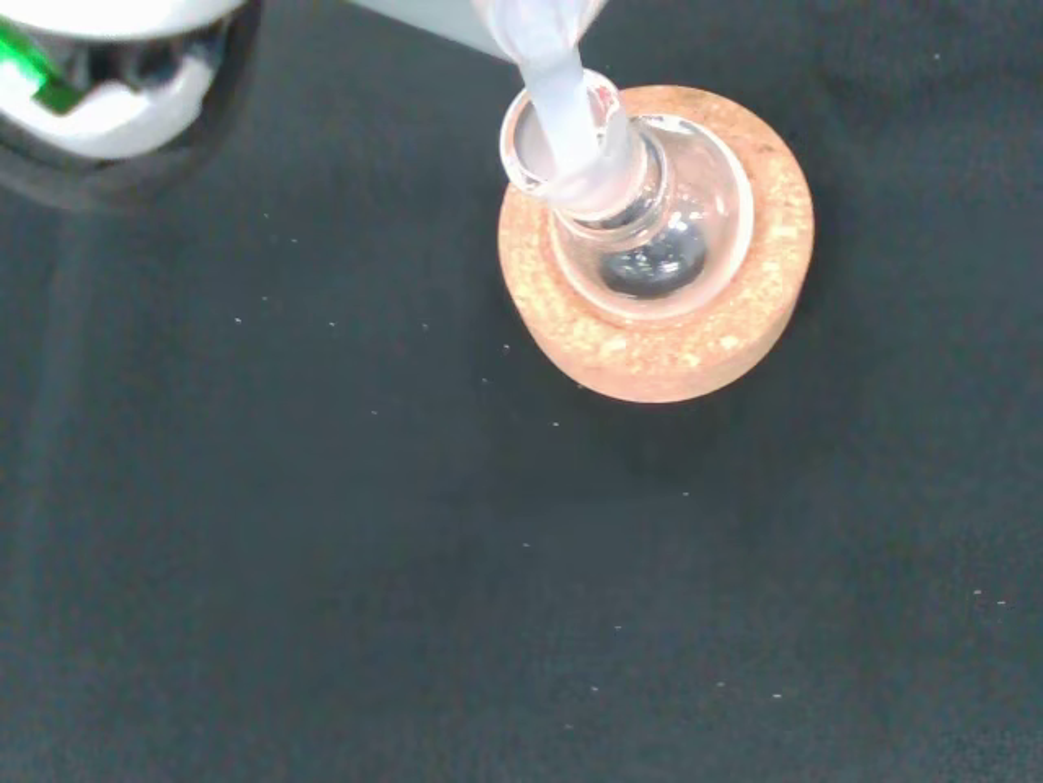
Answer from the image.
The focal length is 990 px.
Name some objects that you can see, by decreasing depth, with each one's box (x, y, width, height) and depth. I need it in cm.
- round cork ring: [499, 86, 316, 317]; 23.8 cm
- clear glass flask: [500, 70, 253, 251]; 22.5 cm

